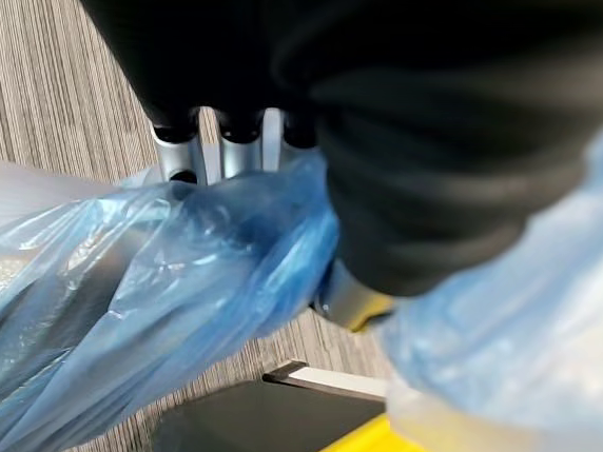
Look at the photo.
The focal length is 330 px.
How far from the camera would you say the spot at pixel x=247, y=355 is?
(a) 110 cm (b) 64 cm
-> b
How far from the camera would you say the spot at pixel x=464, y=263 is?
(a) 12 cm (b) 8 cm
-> b
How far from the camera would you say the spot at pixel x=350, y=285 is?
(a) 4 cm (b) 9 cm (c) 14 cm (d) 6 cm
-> b
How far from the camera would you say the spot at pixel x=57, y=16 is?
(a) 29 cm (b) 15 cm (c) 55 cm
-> c
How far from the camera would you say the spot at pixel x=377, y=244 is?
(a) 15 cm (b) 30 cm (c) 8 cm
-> c
